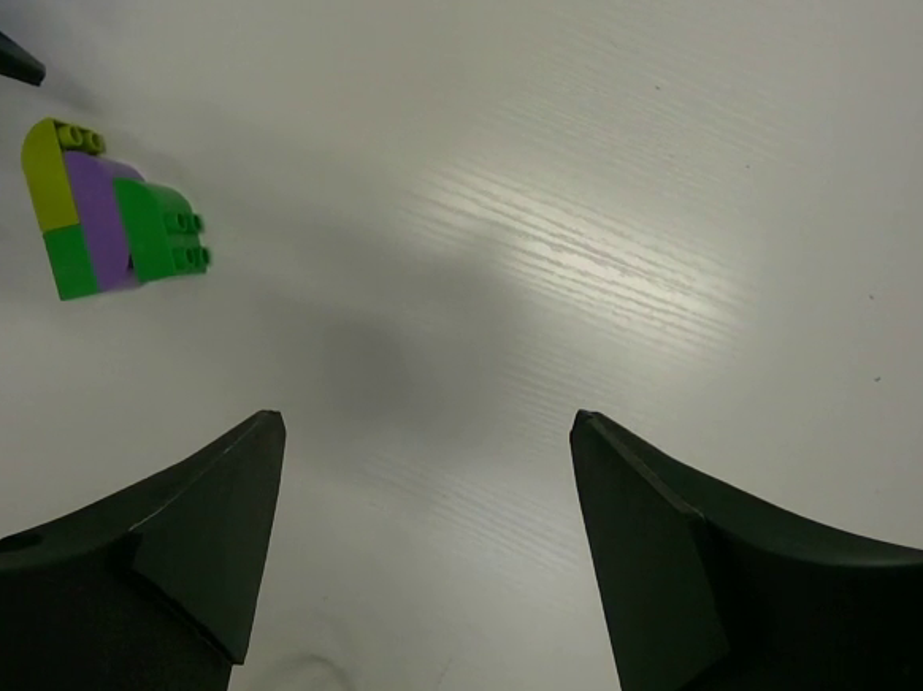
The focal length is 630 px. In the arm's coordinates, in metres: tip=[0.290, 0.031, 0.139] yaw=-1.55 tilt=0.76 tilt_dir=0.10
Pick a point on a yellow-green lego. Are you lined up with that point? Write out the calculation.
Yellow-green lego: at (51, 137)
Where the gripper would land if lowered vertically: (453, 349)
Error right in the image: about -0.175 m
Error up in the image: about 0.097 m
Image right, in the arm's axes = (cos(yaw), sin(yaw)) = (cos(-1.55), sin(-1.55)) = (0.021, -1.000)
Image up, in the arm's axes = (-sin(yaw), cos(yaw)) = (1.000, 0.021)
Move = error right * image right + error up * image up = -0.175 * (0.021, -1.000) + 0.097 * (1.000, 0.021) = (0.093, 0.177) m
New position = tip + move = (0.290, 0.031) + (0.093, 0.177) = (0.383, 0.208) m
Length of the move = sqrt(0.093^2 + 0.177^2) = 0.200 m
Lined up (within 0.02 m)? 0.200 >= 0.02, so no
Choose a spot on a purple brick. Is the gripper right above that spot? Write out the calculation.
Purple brick: at (89, 175)
Where the gripper would land if lowered vertically: (453, 349)
Error right in the image: about -0.159 m
Error up in the image: about 0.080 m
Image right, in the arm's axes = (cos(yaw), sin(yaw)) = (cos(-1.55), sin(-1.55)) = (0.021, -1.000)
Image up, in the arm's axes = (-sin(yaw), cos(yaw)) = (1.000, 0.021)
Move = error right * image right + error up * image up = -0.159 * (0.021, -1.000) + 0.080 * (1.000, 0.021) = (0.077, 0.161) m
New position = tip + move = (0.290, 0.031) + (0.077, 0.161) = (0.367, 0.192) m
Length of the move = sqrt(0.077^2 + 0.161^2) = 0.178 m
Lined up (within 0.02 m)? 0.178 >= 0.02, so no
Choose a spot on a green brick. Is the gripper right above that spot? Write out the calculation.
Green brick: at (65, 243)
Where the gripper would land if lowered vertically: (453, 349)
Error right in the image: about -0.172 m
Error up in the image: about 0.051 m
Image right, in the arm's axes = (cos(yaw), sin(yaw)) = (cos(-1.55), sin(-1.55)) = (0.021, -1.000)
Image up, in the arm's axes = (-sin(yaw), cos(yaw)) = (1.000, 0.021)
Move = error right * image right + error up * image up = -0.172 * (0.021, -1.000) + 0.051 * (1.000, 0.021) = (0.047, 0.173) m
New position = tip + move = (0.290, 0.031) + (0.047, 0.173) = (0.337, 0.204) m
Length of the move = sqrt(0.047^2 + 0.173^2) = 0.179 m
Lined up (within 0.02 m)? 0.179 >= 0.02, so no
